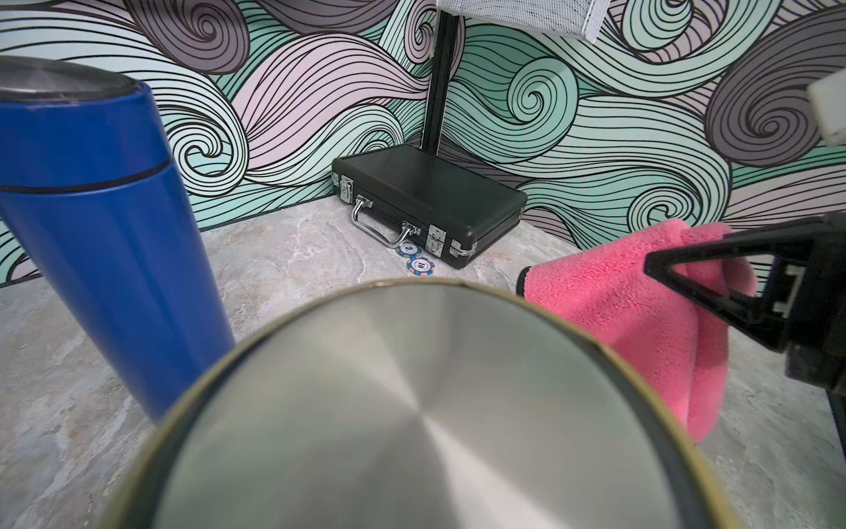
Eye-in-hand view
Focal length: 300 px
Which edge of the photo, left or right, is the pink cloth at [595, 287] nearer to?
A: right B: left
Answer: A
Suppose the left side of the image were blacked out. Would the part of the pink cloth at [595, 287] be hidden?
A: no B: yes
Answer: A
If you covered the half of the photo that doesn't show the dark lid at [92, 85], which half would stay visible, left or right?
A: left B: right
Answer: A
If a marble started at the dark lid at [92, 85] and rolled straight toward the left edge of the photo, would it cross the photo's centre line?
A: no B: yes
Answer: A
